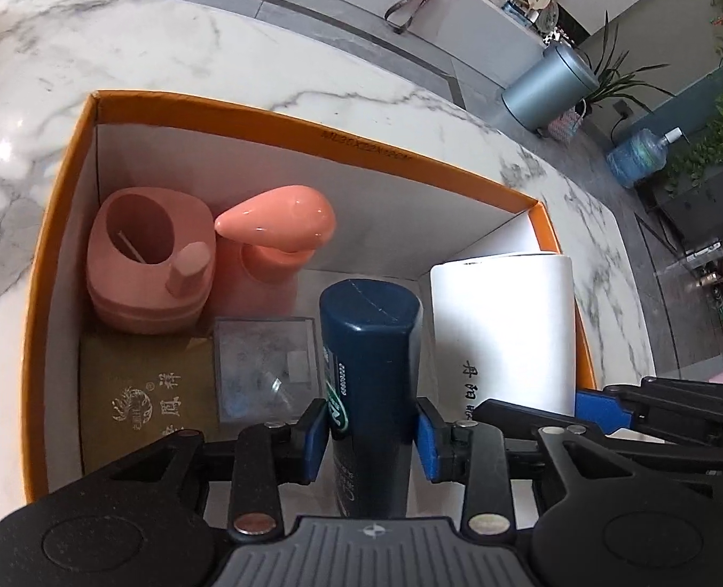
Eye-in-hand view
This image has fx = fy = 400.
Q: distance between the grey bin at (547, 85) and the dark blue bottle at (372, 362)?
Somewhere around 169.3 cm.
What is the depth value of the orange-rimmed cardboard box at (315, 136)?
Estimated at 13.1 cm.
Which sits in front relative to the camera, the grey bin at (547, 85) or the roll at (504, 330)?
I'd say the roll.
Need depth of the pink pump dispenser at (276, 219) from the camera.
The pink pump dispenser at (276, 219) sits about 11.8 cm away.
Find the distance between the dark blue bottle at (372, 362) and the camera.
Its depth is about 10.2 cm.
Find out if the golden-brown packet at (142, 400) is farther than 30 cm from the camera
no
